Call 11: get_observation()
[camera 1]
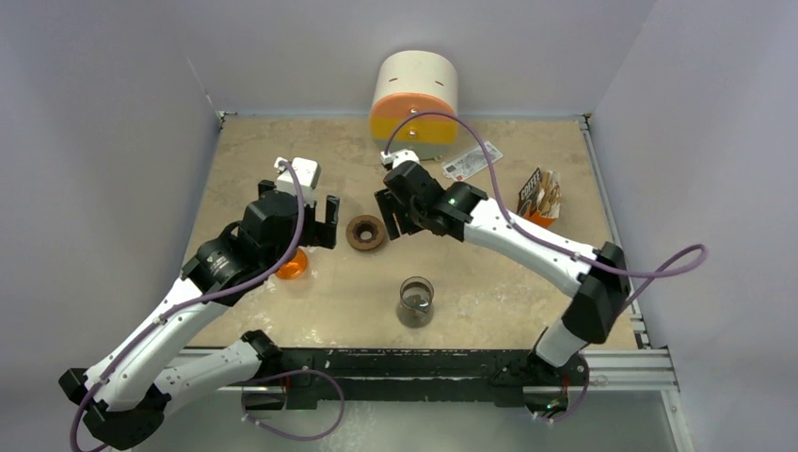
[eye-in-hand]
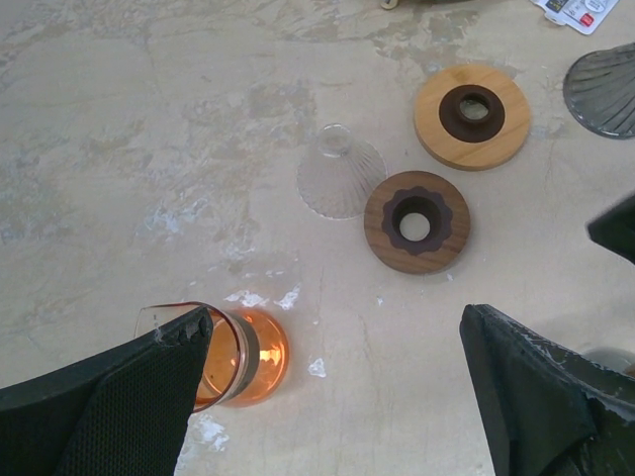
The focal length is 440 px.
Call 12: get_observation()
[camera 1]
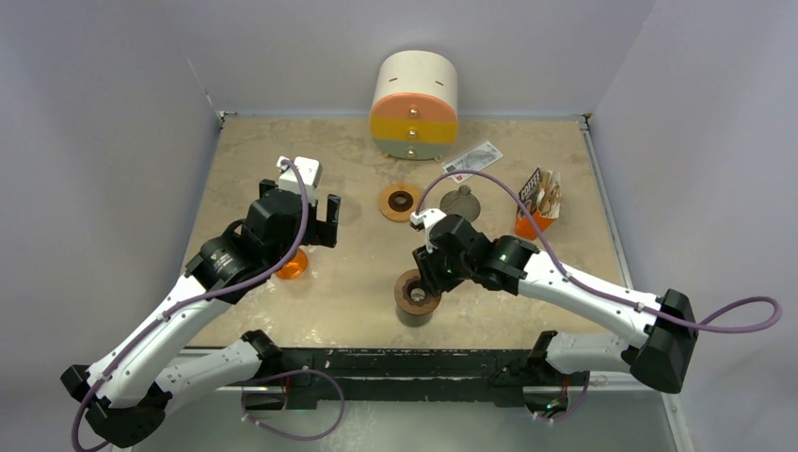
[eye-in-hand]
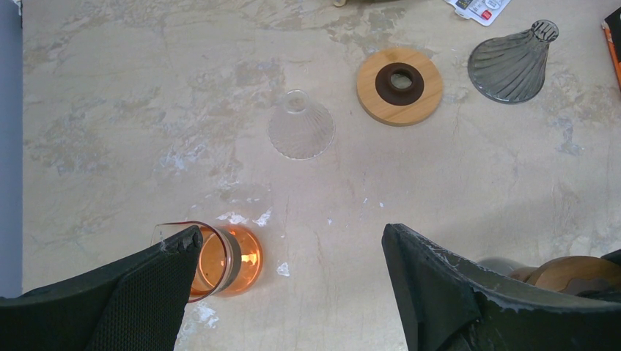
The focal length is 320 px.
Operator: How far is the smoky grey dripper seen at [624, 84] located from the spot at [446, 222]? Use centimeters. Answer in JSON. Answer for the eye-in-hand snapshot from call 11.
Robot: {"result_cm": 24.1}
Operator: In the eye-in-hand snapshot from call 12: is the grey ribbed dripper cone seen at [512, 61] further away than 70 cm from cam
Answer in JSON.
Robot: {"result": false}
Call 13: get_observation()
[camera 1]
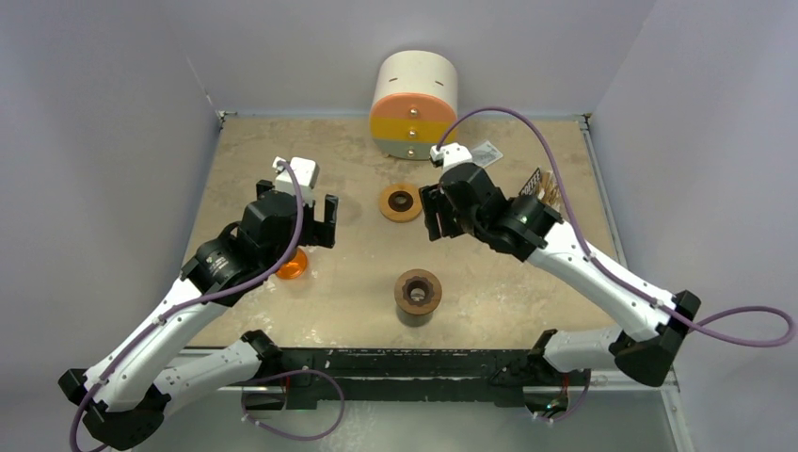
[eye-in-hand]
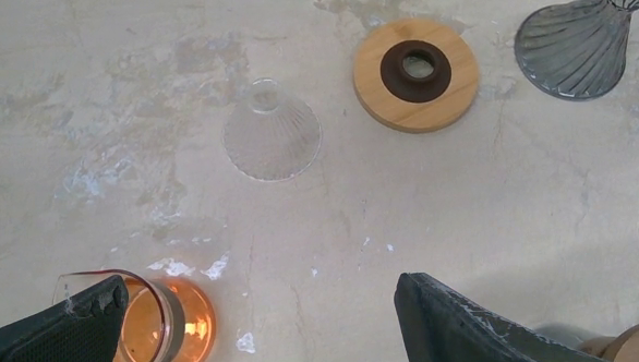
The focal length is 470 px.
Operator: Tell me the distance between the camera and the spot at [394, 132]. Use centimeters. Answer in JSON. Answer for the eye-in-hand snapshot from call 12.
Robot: {"result_cm": 43.8}
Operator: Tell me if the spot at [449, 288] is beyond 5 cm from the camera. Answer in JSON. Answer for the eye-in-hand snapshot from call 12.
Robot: {"result": true}
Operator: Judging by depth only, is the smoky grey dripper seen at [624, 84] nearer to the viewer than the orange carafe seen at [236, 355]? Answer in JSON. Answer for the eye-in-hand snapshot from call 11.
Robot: {"result": false}
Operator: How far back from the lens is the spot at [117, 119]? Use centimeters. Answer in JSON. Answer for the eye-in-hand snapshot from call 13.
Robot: {"result_cm": 45.4}
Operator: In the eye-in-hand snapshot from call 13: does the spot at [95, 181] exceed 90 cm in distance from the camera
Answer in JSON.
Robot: {"result": false}
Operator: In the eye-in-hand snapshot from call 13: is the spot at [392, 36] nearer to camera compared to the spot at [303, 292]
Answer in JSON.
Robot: {"result": false}
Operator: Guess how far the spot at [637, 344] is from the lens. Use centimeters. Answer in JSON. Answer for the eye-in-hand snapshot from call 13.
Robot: {"result_cm": 26.6}
